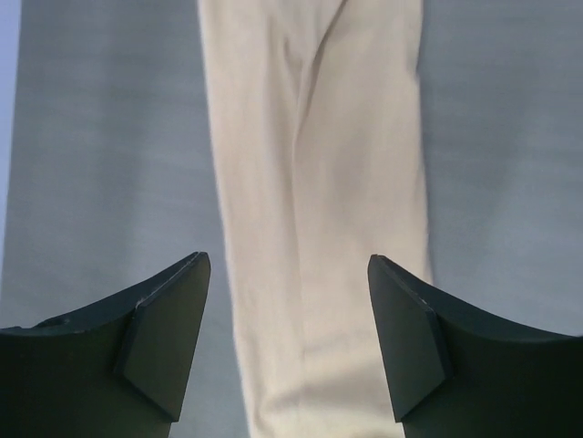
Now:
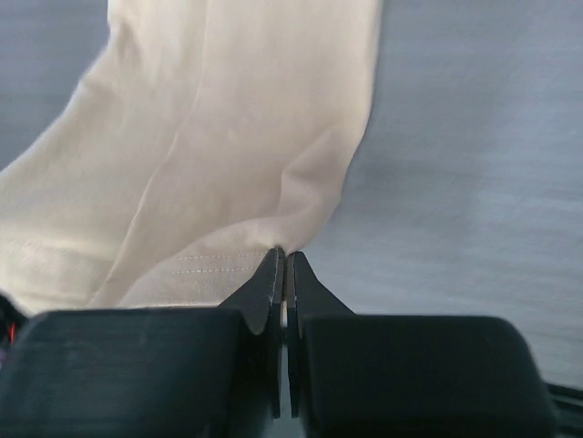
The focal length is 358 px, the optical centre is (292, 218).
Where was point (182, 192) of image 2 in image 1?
out of view
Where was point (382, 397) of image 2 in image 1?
on the gripper
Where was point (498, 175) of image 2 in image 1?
out of view
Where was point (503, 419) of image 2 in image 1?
on the gripper
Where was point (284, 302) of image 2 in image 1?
on the gripper
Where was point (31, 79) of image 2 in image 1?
hidden
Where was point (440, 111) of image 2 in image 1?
out of view
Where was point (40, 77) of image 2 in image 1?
hidden
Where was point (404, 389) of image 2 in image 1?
on the gripper
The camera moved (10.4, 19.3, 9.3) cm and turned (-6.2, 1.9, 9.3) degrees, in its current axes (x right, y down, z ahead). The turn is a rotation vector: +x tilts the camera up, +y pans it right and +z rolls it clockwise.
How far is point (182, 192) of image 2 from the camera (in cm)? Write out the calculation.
In image 1: out of view, so can't triangulate
Estimated depth: about 25.7 cm
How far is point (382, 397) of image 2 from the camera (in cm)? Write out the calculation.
In image 1: it moves with the camera, so can't triangulate
Estimated depth: about 3.0 cm
